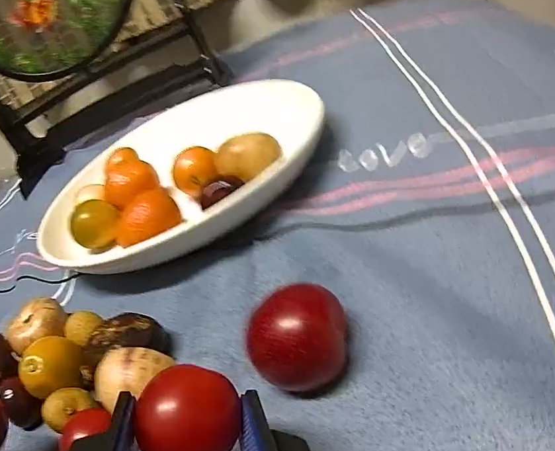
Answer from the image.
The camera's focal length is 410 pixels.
**Question:** Estimate the camera's range to point (242, 421).
[A] 47 mm
[B] 106 mm
[C] 159 mm
[D] 71 mm
**Answer:** [B]

**Question:** Tell me the distance from the camera to point (43, 317).
[A] 220 mm
[B] 120 mm
[C] 402 mm
**Answer:** [A]

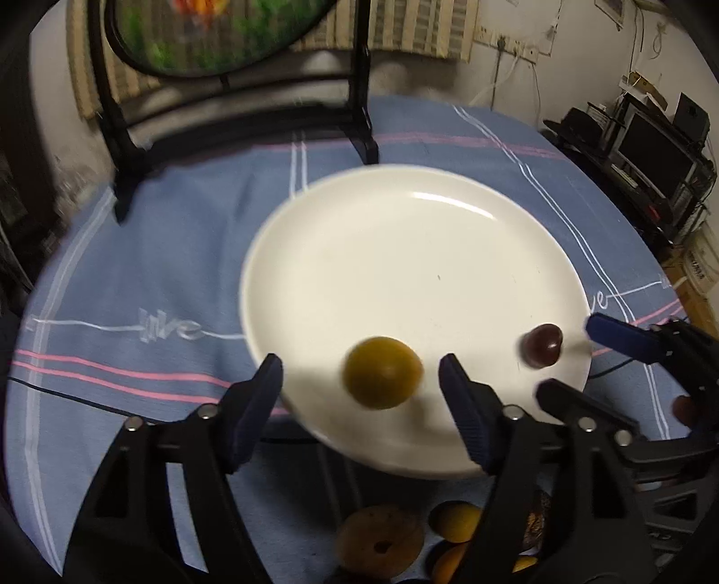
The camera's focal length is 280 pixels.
**Question:** Estimate the camera's range to point (533, 335).
[A] 683 mm
[B] 155 mm
[C] 326 mm
**Answer:** [B]

**Question:** Tell me the distance from the camera to point (573, 377).
[A] 566 mm
[B] 1165 mm
[C] 134 mm
[D] 275 mm
**Answer:** [C]

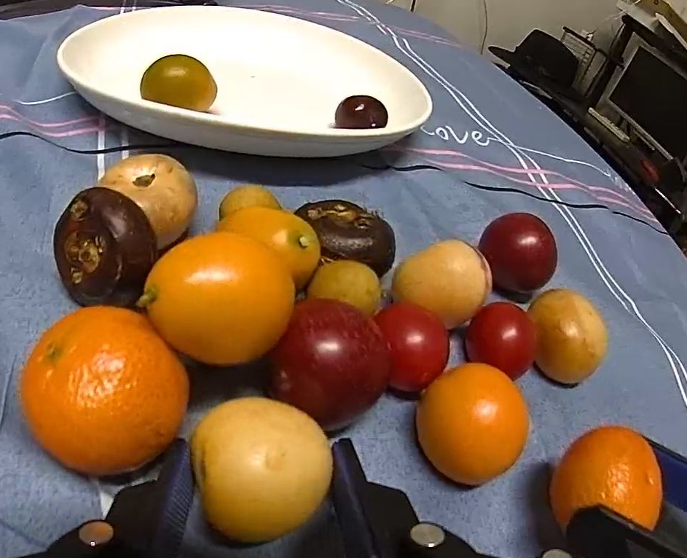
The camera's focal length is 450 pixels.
**Question:** Estimate the camera's range to point (63, 283).
[A] 102 mm
[B] 143 mm
[C] 72 mm
[D] 51 mm
**Answer:** [B]

**Question:** Tell me the distance from the camera to point (564, 261).
[A] 266 mm
[B] 125 mm
**Answer:** [A]

